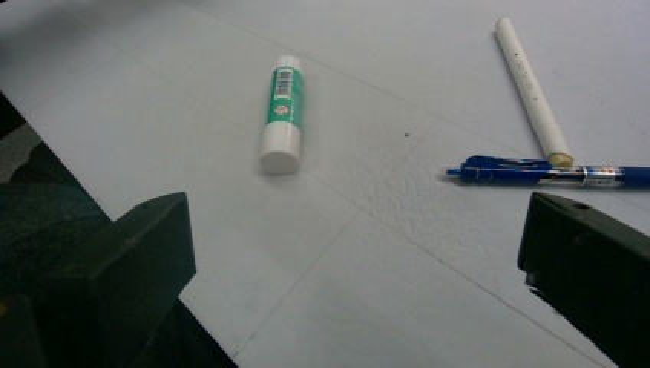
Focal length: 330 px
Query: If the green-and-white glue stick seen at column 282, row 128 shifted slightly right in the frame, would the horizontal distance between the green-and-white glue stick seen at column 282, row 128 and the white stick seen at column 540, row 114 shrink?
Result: Yes
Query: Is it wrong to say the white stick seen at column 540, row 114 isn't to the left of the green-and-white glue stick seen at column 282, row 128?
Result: No
